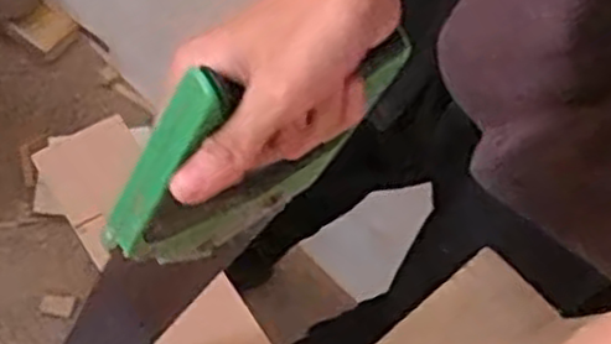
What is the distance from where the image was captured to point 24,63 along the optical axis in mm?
1460

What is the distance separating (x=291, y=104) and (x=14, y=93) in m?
1.193

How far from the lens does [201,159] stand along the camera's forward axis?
0.373 m

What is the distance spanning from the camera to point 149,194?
392mm

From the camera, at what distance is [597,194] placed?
0.520 meters

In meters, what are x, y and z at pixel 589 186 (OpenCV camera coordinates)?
(0.161, 0.009, 0.521)

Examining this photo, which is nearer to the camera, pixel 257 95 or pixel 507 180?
pixel 257 95

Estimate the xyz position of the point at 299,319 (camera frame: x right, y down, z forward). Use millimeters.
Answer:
(-10, 227, 1323)

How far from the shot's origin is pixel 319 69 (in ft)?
1.188

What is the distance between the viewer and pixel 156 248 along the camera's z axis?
433mm

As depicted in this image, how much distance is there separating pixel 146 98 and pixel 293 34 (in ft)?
3.914

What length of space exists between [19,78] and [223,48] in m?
1.175

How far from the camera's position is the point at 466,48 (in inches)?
23.25

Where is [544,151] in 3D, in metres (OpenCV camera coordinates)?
(0.137, -0.011, 0.525)

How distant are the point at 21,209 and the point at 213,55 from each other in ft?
3.506

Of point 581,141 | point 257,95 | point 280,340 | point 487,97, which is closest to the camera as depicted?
point 257,95

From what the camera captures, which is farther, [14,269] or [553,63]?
[14,269]

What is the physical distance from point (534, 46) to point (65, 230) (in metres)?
0.986

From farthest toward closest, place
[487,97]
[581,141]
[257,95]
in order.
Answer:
[487,97] > [581,141] > [257,95]

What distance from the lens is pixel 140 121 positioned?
143.4 cm

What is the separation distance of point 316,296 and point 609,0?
0.908 metres

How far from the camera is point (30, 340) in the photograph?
1292mm

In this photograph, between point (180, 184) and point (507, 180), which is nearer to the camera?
point (180, 184)
